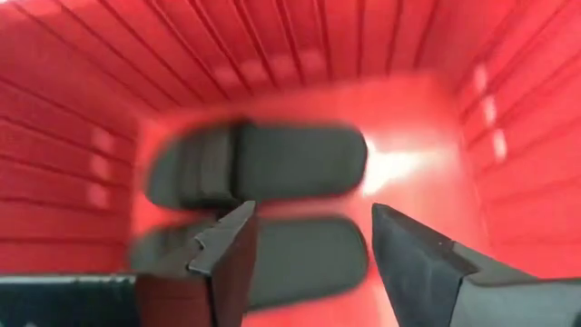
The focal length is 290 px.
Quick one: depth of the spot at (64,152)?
27.8cm
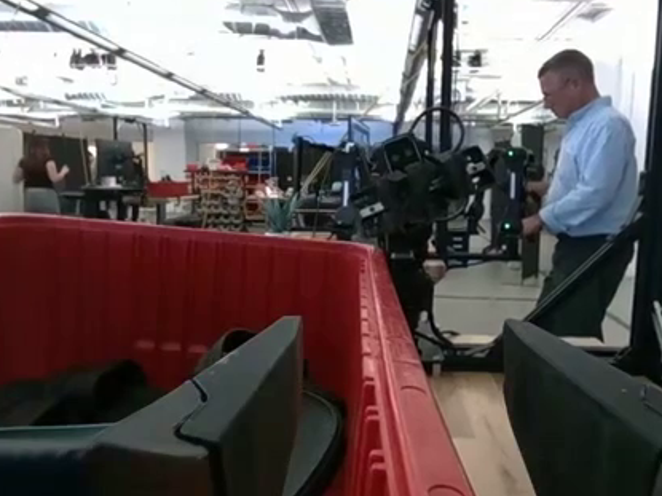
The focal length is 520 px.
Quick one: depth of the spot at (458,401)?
66.0cm
